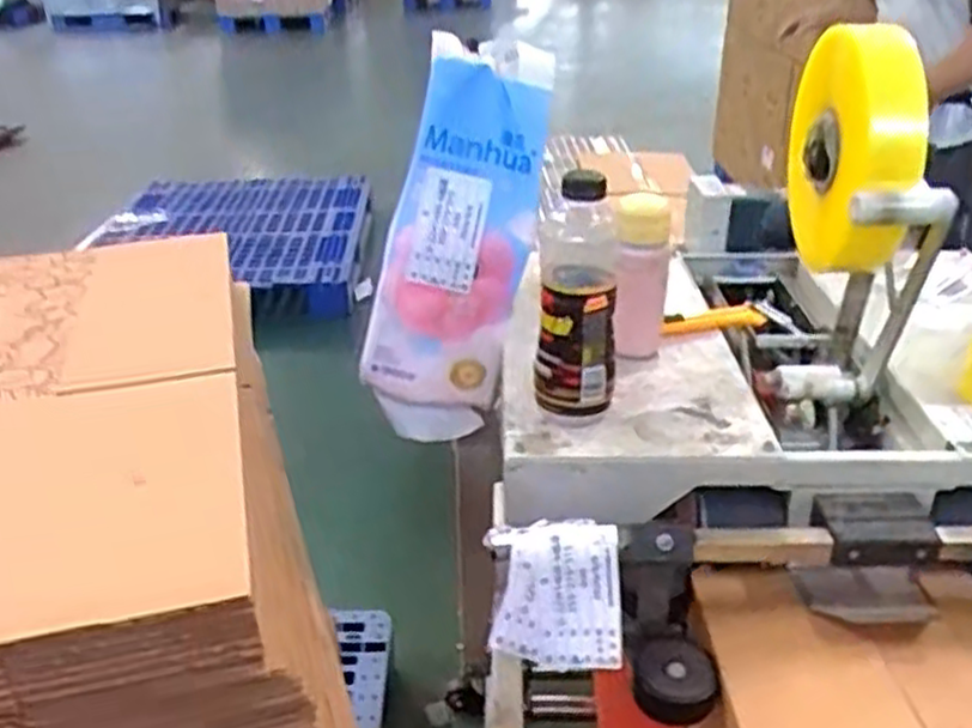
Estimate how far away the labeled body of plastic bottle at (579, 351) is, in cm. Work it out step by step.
Opposite edges: (575, 265), (573, 418)
Physical size ~ 15.3 cm
Size in the image = sqrt((575 - 573)**2 + (418 - 265)**2) = 153 px
Focal length ~ 900 px
Distance = focal length * physical size / size in the image = 900 * 15.3 / 153 = 90.0 cm
